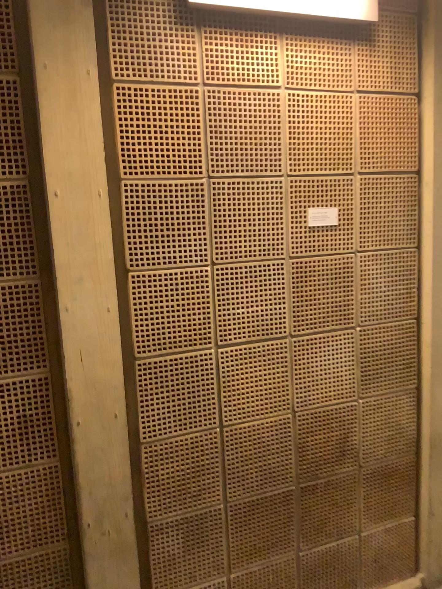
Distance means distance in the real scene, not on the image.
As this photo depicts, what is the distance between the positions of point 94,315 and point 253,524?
0.88 m

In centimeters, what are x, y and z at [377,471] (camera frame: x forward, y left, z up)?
(177, -56, -65)

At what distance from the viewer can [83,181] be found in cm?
127

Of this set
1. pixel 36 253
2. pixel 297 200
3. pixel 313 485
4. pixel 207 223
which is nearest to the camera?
pixel 36 253

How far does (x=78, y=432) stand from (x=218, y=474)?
47cm

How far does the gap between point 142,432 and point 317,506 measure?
70cm

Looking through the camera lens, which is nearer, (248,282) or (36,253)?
(36,253)

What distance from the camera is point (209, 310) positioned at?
1467mm

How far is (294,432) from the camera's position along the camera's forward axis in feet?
5.31

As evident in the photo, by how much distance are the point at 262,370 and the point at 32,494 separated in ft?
2.45

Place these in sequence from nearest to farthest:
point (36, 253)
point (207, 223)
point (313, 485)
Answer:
point (36, 253) < point (207, 223) < point (313, 485)

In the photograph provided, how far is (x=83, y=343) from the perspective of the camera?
1.31m

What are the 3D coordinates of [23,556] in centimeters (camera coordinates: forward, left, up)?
(135, 55, -73)

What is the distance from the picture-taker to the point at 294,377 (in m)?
1.60

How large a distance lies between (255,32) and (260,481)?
4.53ft

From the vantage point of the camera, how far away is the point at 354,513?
175cm

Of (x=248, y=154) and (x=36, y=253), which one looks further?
(x=248, y=154)

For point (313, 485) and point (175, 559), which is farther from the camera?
point (313, 485)

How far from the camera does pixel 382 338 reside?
170 centimetres

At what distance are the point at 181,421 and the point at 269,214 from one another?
2.24 feet

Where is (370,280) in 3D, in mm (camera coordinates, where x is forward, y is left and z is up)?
(1658, -504, 41)

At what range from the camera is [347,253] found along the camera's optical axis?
1614 millimetres

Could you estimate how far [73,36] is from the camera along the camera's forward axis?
4.00ft
